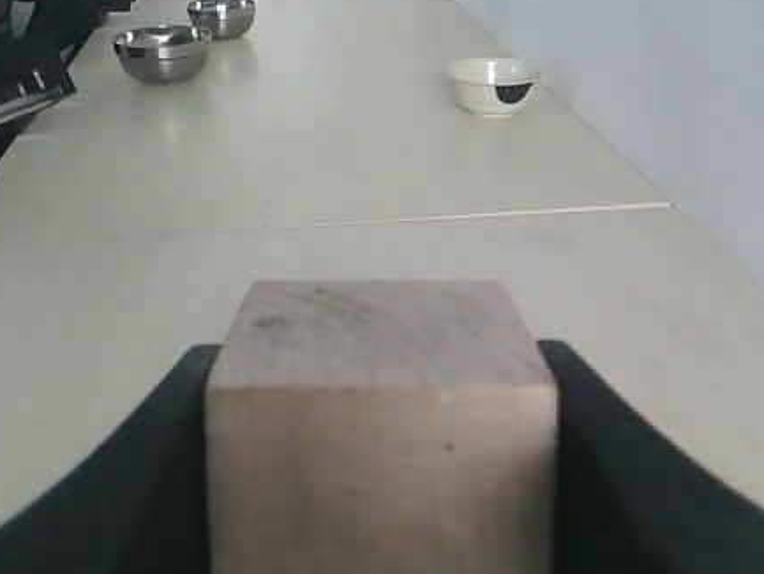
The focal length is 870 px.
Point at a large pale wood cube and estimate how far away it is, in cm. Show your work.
Pixel: (383, 412)
Opposite edges: (209, 453), (554, 453)
Size in pixels = 554 - 209 = 345 px
Physical size ≈ 3.7 cm
Distance = focal length · physical size / size in pixels = 870 · 3.7 / 345 = 9.3 cm
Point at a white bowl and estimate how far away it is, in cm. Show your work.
Pixel: (489, 85)
Opposite edges: (454, 87), (533, 87)
Size in pixels = 533 - 454 = 79 px
Physical size ≈ 10.3 cm
Distance = focal length · physical size / size in pixels = 870 · 10.3 / 79 = 113.4 cm
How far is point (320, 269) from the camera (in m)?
0.76
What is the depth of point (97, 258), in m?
0.79
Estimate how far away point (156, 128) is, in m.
1.10
